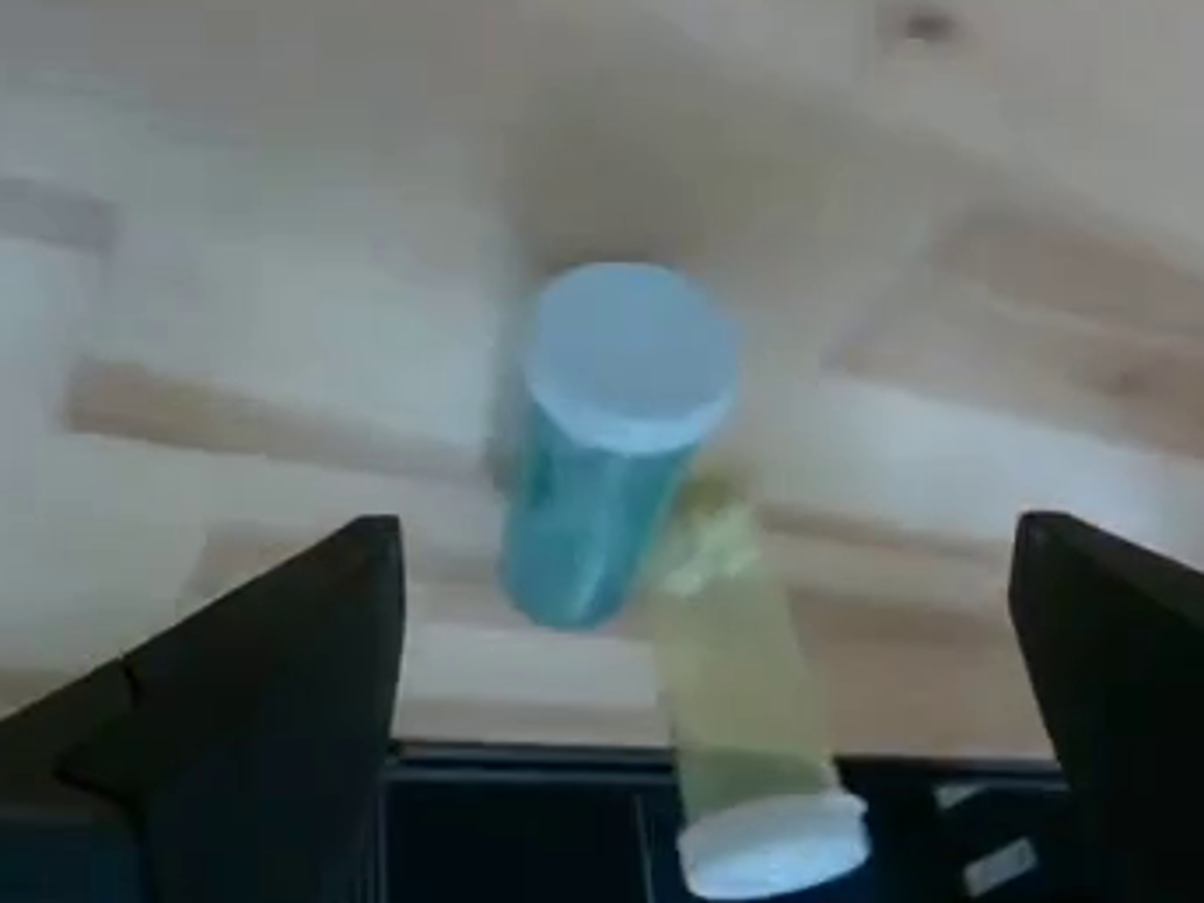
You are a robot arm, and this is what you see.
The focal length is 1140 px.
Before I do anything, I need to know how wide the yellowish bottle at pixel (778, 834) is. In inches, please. 0.9 inches
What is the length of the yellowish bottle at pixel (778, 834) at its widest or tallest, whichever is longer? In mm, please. 64 millimetres
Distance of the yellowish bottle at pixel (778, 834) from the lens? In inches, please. 6.2 inches
